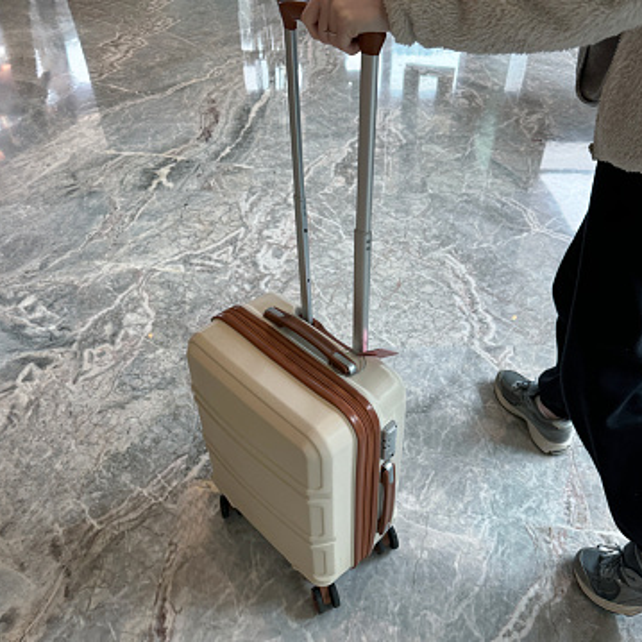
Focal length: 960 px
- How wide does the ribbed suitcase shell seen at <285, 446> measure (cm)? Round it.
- 36 cm
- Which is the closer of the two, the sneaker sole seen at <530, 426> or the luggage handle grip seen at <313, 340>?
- the luggage handle grip
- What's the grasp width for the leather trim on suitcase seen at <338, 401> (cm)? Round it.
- 5 cm
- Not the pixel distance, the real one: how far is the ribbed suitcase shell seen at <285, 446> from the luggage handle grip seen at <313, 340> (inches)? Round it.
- 8 in
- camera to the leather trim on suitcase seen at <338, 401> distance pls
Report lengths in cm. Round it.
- 154 cm
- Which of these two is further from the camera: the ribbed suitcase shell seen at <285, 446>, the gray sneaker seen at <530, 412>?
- the gray sneaker
